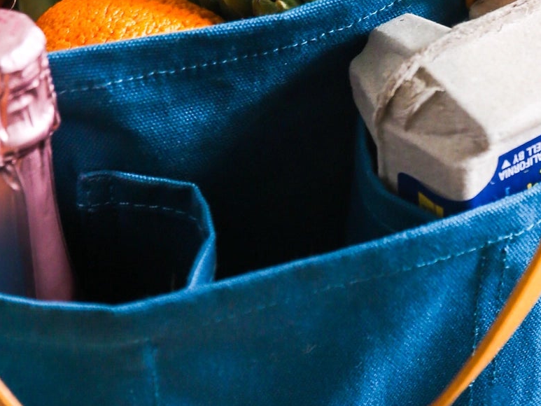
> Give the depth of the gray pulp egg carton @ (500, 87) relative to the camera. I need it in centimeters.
76.6 cm
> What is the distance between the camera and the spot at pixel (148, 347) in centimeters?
73.1 cm
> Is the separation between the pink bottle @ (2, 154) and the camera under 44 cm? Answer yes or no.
no
